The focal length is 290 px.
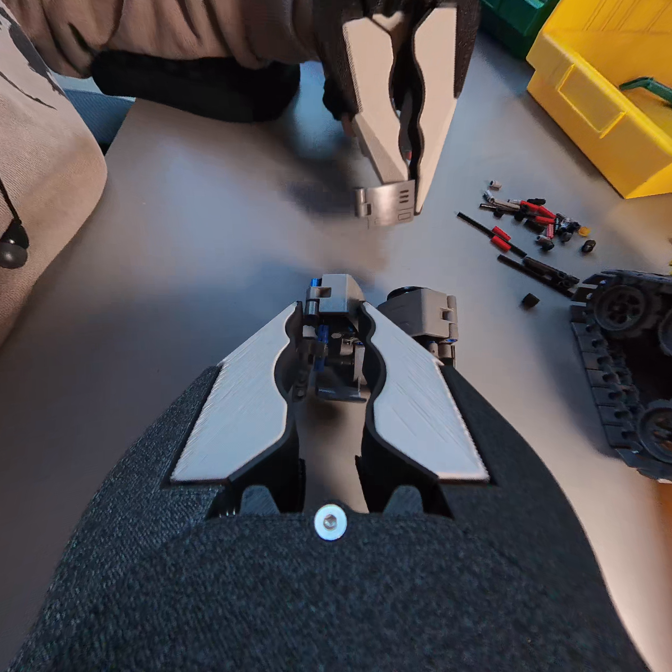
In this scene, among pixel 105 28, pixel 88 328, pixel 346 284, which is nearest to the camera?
pixel 346 284

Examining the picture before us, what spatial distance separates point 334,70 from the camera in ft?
0.514

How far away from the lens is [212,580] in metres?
0.045

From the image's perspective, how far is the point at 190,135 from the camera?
0.243m

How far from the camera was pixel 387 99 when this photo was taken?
164 mm

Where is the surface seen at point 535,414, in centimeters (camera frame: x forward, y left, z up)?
(18.2, -12.5, -4.9)

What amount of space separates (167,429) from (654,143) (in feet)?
1.308

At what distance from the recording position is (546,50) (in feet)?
0.998

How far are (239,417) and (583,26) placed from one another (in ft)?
1.685

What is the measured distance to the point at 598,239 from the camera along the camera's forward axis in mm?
257

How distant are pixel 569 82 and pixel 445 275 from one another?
0.881 feet

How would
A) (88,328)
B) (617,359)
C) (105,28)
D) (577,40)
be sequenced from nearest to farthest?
(88,328), (617,359), (105,28), (577,40)

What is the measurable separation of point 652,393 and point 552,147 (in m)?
0.265

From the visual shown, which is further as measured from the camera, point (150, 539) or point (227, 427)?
point (227, 427)

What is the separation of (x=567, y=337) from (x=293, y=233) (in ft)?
0.699

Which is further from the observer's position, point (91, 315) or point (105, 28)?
point (105, 28)

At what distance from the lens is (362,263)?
21.2 cm

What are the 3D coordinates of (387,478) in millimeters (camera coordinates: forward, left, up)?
(73, -13, -36)

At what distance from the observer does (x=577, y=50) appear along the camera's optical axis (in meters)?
0.330

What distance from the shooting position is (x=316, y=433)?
0.523ft

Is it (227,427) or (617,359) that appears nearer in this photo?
(227,427)

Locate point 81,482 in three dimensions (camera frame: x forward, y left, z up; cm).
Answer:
(13.7, 12.0, -6.9)

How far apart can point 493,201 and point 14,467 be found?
36.1 cm
